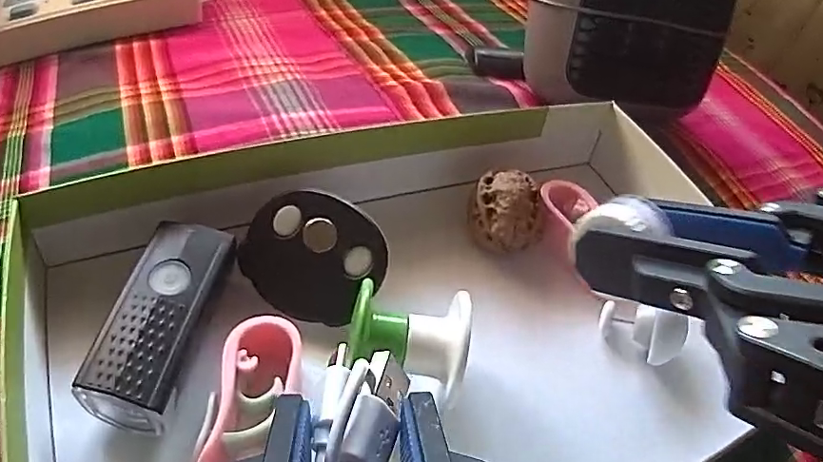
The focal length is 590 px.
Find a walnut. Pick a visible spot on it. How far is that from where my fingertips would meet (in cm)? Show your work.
Where the fingertips would meet: pixel (351, 415), depth ≈ 13.1 cm
Walnut: pixel (503, 210), depth ≈ 19.6 cm
Forward = object depth − fingertip depth = 19.6 − 13.1 = 6.5 cm
Right of the fingertips ≈ 5.2 cm
Down from the fingertips ≈ -5.3 cm
Distance = √(forward² + right² + down²) = √(6.5² + 5.2² + (-5.3)²) = 9.9 cm
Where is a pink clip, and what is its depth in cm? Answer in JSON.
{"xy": [247, 385], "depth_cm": 15.4}
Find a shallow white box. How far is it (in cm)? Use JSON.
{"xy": [39, 337], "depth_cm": 16.4}
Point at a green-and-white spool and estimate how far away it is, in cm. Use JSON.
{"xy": [413, 333], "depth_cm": 15.4}
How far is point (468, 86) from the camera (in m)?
0.296
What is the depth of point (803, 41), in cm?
55.8
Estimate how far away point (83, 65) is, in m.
0.293
